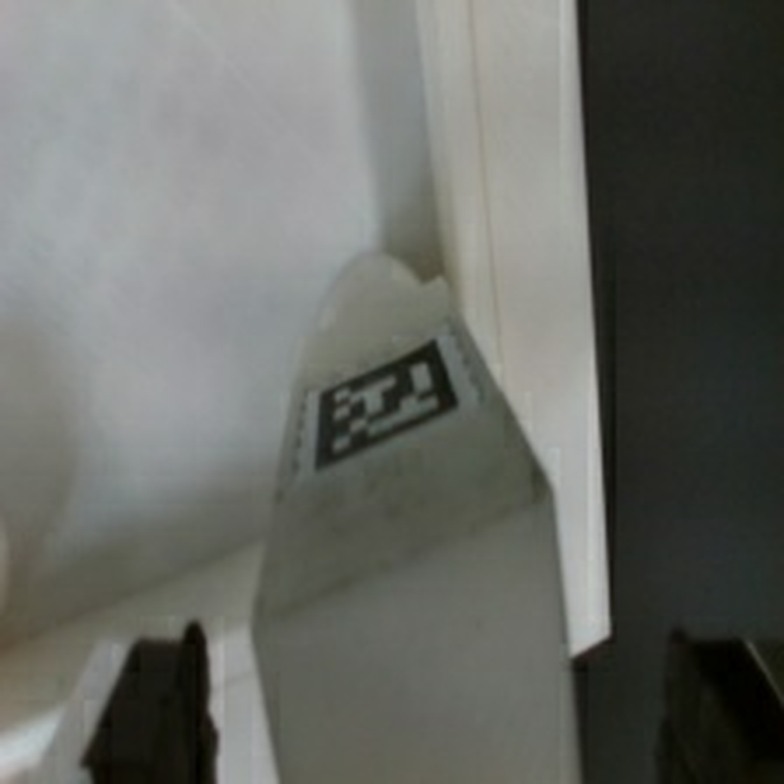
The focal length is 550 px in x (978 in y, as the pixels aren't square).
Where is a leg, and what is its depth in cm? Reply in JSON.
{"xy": [404, 561], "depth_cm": 5.8}
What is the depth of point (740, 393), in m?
0.16
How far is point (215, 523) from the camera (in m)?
0.15
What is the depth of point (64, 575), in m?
0.15
